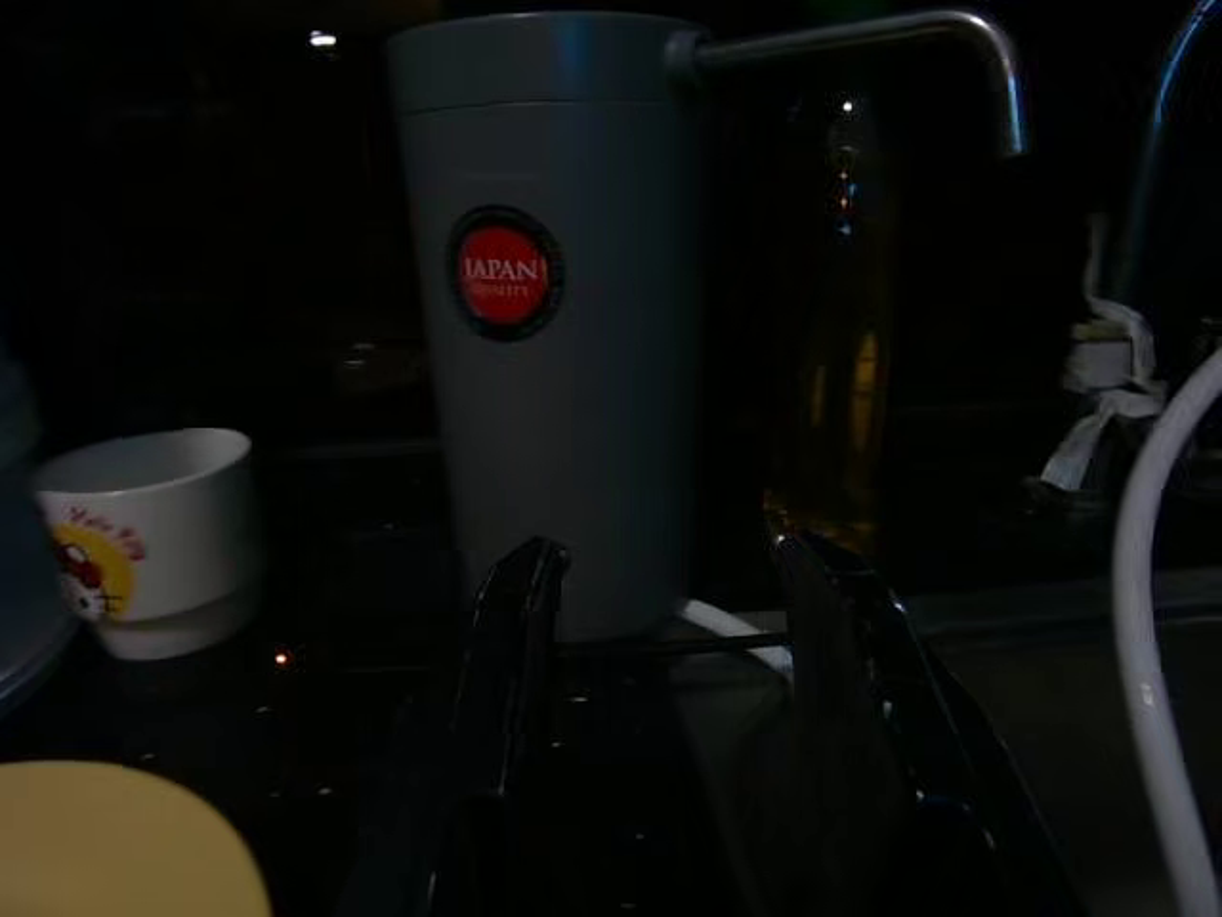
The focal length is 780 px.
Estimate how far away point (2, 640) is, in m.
0.313
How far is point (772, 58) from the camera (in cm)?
24.8
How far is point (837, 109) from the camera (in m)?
0.346
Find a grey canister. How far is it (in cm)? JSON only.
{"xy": [545, 304], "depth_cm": 28.0}
